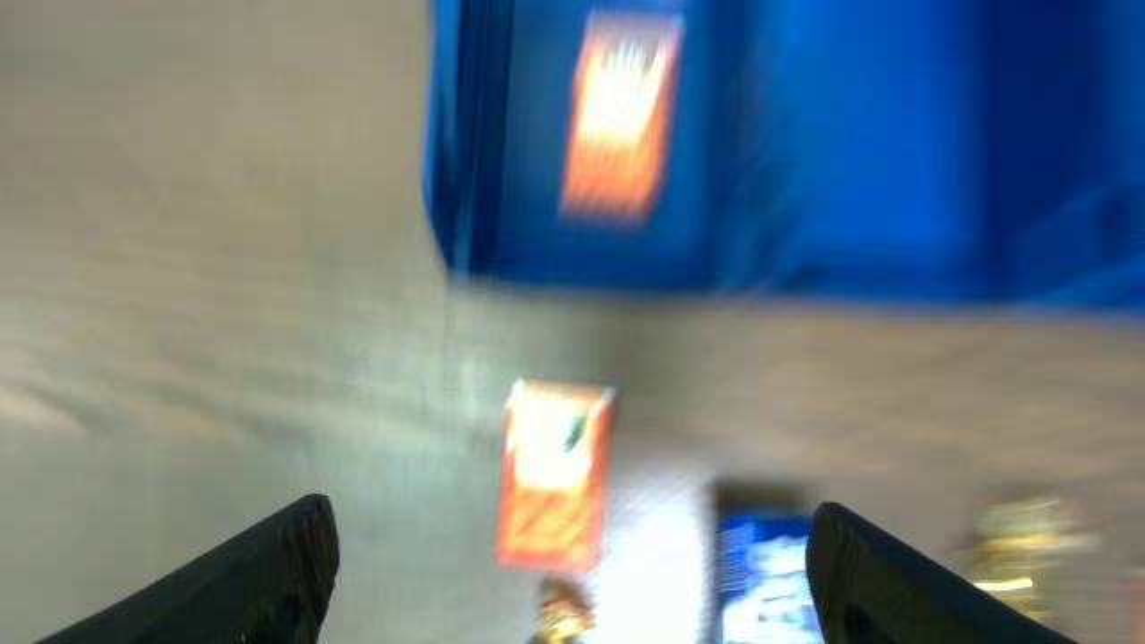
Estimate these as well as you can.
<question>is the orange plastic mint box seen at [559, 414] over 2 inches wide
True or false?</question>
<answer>false</answer>
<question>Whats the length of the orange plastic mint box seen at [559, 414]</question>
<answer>approx. 2.8 inches</answer>
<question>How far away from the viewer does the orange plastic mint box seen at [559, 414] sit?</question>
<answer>approx. 9.0 inches</answer>
